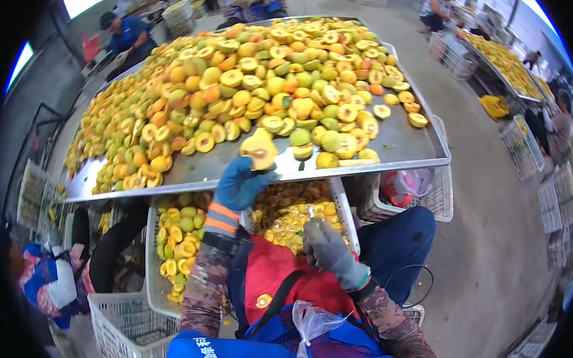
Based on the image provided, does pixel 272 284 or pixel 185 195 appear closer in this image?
pixel 272 284

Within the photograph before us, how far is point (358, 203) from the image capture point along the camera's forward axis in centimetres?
87.0

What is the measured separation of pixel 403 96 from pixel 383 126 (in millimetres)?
167

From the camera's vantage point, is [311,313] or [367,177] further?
[367,177]

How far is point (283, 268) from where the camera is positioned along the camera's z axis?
1.626 feet

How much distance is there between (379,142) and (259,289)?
1.808ft

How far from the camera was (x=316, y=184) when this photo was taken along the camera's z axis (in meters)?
0.809

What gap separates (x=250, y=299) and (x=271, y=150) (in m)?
0.364

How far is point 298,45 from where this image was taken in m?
0.650

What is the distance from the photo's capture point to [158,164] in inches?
21.28

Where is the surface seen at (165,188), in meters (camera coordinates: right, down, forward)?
(-0.373, 0.030, 0.526)

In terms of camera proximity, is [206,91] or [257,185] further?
[206,91]

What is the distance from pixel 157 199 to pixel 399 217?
0.902 metres

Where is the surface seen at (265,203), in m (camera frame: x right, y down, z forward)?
(-0.087, 0.098, 0.802)

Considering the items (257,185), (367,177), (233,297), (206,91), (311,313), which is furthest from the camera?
(367,177)

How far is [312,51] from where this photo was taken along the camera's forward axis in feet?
2.004

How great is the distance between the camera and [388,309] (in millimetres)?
261

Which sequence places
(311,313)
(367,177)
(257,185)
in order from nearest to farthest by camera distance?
(311,313) < (257,185) < (367,177)

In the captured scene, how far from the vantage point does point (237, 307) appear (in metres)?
0.433

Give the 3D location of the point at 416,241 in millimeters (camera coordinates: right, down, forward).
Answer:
(299, 145, 365)

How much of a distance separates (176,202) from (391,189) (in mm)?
925

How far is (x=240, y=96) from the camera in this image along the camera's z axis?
55.1 cm

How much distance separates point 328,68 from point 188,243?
79.8 cm
